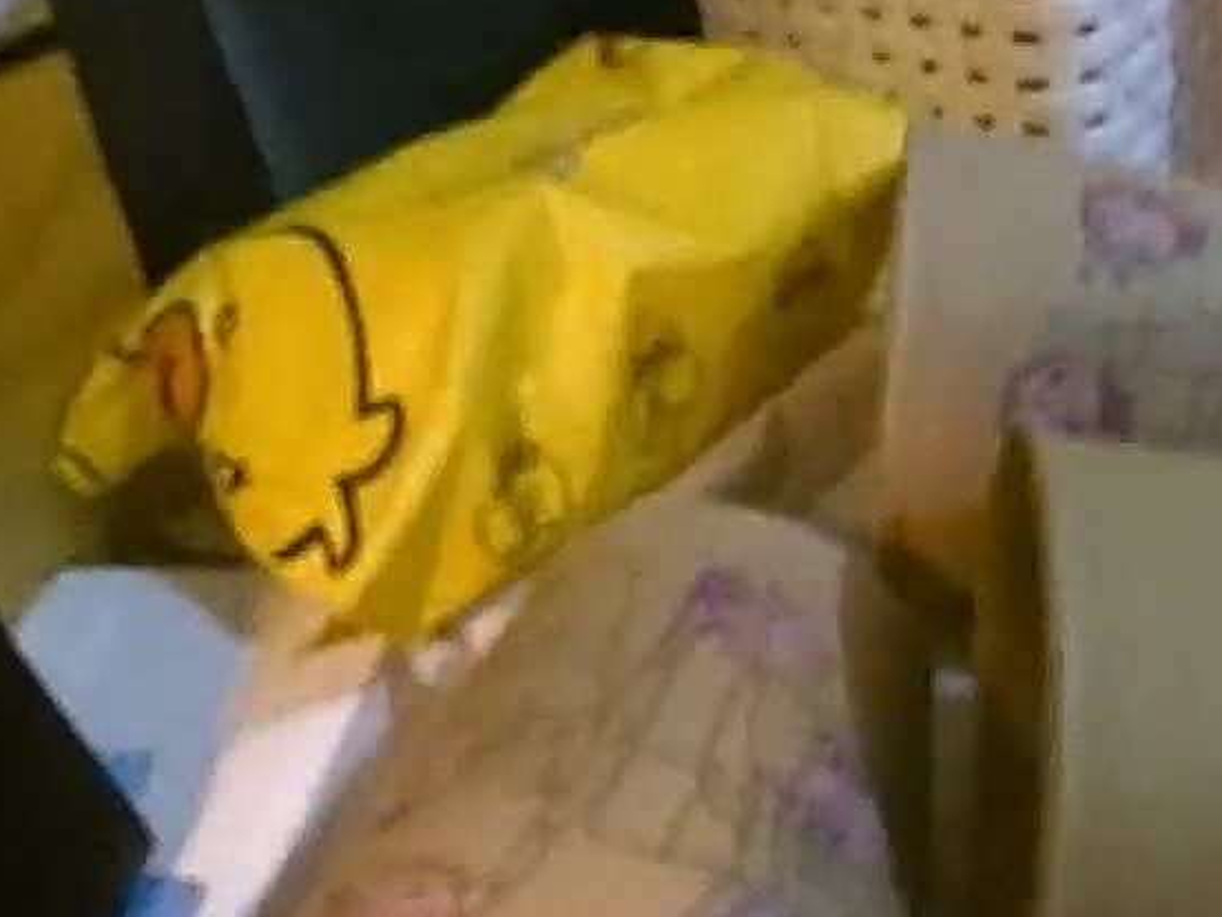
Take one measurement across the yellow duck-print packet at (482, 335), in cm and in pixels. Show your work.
Real size: about 13.6 cm
Endpoints: (163, 548), (852, 89)
Size in pixels = sqrt((852 - 163)^2 + (548 - 89)^2) = 828 px
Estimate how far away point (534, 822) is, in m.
0.111
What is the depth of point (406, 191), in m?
0.192
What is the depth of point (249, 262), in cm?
18.7
